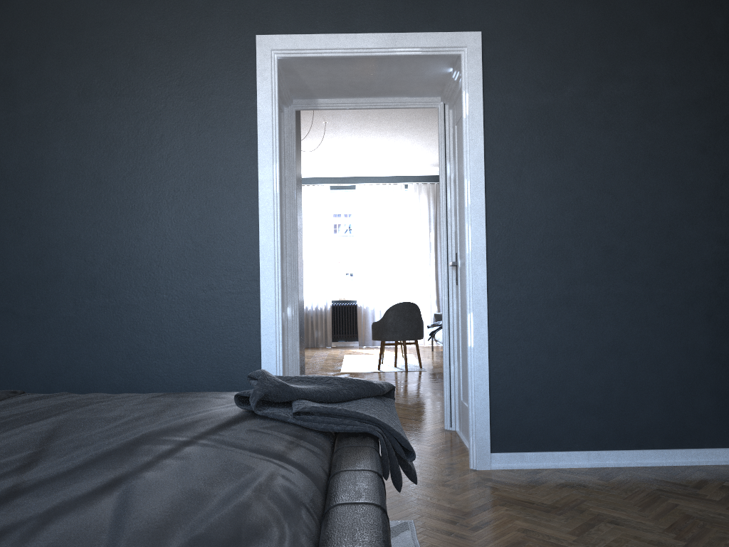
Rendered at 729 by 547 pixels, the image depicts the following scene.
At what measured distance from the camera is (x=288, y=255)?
4.20 m

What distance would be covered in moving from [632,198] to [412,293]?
7521 millimetres

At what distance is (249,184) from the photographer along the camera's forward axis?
3301 mm

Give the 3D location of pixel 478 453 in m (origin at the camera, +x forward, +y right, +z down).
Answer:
(3.26, 0.59, 0.88)

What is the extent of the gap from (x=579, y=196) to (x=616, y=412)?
3.76ft

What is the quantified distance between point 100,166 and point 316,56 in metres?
1.27

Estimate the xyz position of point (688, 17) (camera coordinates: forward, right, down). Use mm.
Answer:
(3332, 1711, -1404)

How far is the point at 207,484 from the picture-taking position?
1084 millimetres

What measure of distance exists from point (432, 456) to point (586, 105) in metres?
2.07

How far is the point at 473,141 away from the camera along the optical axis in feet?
10.8

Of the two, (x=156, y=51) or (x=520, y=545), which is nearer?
(x=520, y=545)

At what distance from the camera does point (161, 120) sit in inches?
130

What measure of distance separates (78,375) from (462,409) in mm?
2240

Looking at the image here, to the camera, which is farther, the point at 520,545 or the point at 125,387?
the point at 125,387

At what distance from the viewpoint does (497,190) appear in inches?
130

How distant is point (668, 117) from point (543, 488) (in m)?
2.02

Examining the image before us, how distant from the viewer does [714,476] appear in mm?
3080

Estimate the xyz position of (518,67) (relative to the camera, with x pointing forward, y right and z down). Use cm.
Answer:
(332, 81, -114)

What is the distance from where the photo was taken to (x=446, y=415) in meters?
4.23

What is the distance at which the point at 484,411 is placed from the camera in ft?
10.7
